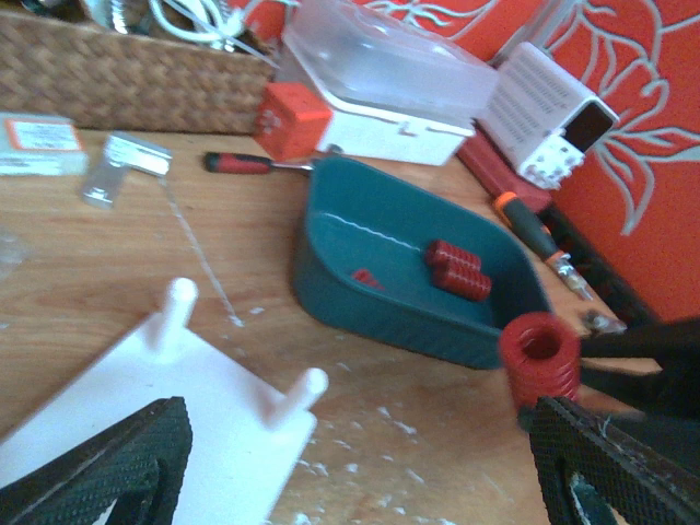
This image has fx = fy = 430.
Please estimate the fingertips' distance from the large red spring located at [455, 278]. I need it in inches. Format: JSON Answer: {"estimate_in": 13.6}
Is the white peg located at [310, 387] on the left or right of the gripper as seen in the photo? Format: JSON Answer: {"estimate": "left"}
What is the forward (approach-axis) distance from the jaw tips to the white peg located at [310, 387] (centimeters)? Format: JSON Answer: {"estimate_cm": 9.1}
